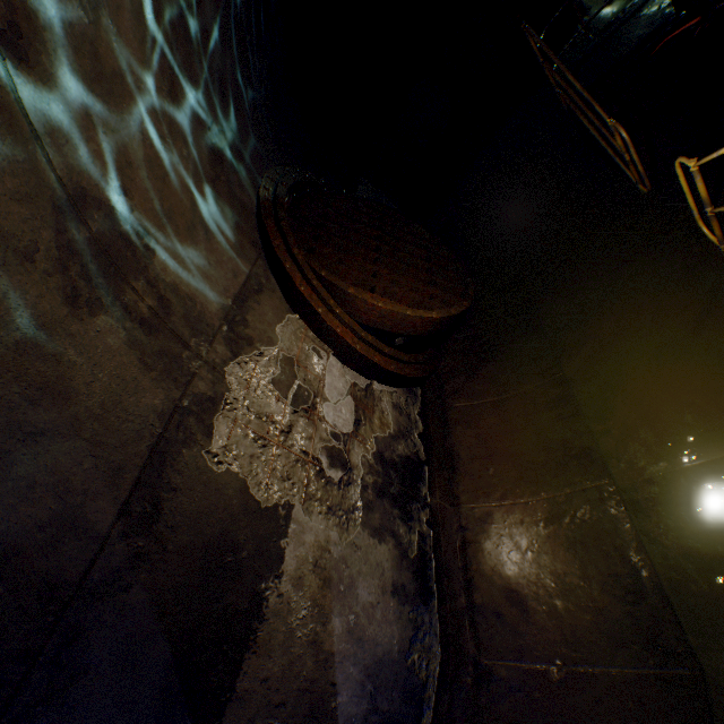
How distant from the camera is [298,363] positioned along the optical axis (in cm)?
312

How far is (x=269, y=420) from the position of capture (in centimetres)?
259

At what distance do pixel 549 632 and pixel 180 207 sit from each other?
406cm

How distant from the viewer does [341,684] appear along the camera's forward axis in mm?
2166

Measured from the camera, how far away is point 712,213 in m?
3.11

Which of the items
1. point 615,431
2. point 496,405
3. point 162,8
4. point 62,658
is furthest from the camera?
point 496,405

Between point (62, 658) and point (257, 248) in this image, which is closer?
point (62, 658)

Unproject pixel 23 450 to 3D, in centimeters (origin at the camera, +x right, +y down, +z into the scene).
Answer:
(-128, 34, 137)

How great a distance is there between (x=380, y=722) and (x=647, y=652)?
5.88 feet

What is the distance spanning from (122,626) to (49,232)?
171 centimetres

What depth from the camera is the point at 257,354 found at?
278cm

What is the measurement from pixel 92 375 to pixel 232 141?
8.61 ft

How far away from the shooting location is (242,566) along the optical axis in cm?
198

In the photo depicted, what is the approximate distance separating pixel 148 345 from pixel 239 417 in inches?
27.9

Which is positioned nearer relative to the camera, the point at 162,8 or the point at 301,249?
the point at 162,8

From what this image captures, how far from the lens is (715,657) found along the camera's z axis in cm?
225

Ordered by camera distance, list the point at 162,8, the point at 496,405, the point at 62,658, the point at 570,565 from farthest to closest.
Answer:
1. the point at 496,405
2. the point at 570,565
3. the point at 162,8
4. the point at 62,658

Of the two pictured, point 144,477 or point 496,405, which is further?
point 496,405

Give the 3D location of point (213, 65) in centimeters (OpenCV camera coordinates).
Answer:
(-120, -240, 293)

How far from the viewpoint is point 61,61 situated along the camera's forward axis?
1558mm

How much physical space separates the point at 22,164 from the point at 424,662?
12.0 feet

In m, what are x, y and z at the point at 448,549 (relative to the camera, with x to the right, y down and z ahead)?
(0.78, 1.68, 3.25)

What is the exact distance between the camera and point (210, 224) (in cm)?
278
